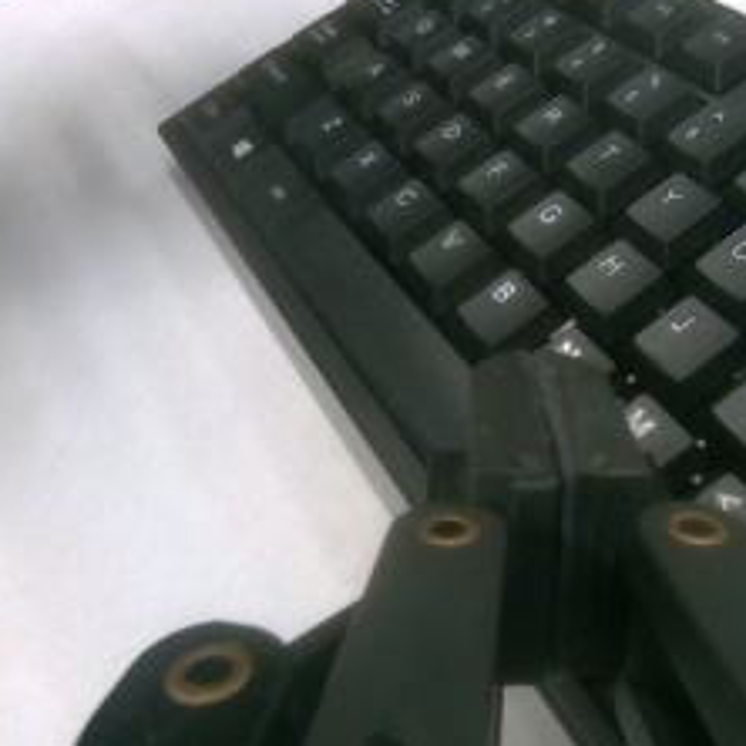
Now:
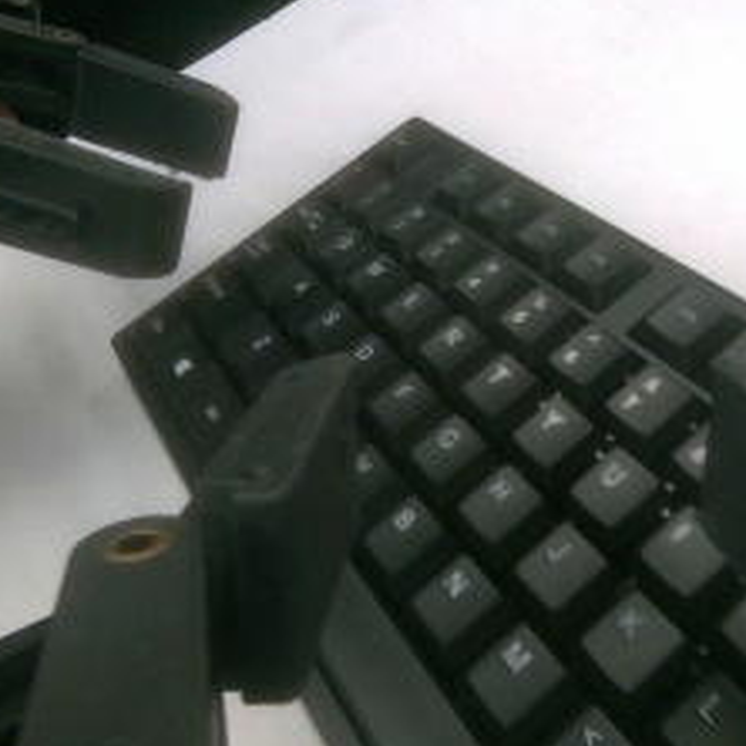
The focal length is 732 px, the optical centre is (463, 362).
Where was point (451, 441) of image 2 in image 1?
[554, 216]
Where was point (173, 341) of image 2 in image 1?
[229, 124]
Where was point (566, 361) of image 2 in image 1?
[686, 138]
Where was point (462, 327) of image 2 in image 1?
[562, 107]
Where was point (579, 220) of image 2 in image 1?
[696, 3]
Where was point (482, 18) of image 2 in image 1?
out of view
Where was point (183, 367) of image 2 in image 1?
[242, 149]
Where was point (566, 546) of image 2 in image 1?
[690, 318]
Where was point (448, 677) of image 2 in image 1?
hidden
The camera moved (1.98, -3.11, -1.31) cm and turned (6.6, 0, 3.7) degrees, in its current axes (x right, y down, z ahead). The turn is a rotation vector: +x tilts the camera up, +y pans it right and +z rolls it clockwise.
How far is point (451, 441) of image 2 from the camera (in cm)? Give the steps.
In image 1: (554, 216)
Lens distortion: small
With the camera's turn undone = (554, 216) rotated by (-6.6, 0, -3.7) degrees = (546, 297)
Shift in y = 297 − 441 = -144 px
Pixels from centre = 297 − 362 = -65 px
Depth = (focal length × move down − pixels from centre × move ahead) / shift = (732 × (-3.11) − (-65) × (-1.31)) / (-144) = (-2276.52 − 85.15) / (-144) = -2361.67 / (-144) = 16.4 cm
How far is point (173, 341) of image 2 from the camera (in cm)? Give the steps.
In image 1: (229, 124)
Lens distortion: small
With the camera's turn undone = (229, 124) rotated by (-6.6, 0, -3.7) degrees = (224, 229)
Shift in y = 229 − 341 = -112 px
Pixels from centre = 229 − 362 = -133 px
Depth = (focal length × move down − pixels from centre × move ahead) / shift = (732 × (-3.11) − (-133) × (-1.31)) / (-112) = (-2276.52 − 174.23) / (-112) = -2450.75 / (-112) = 21.9 cm
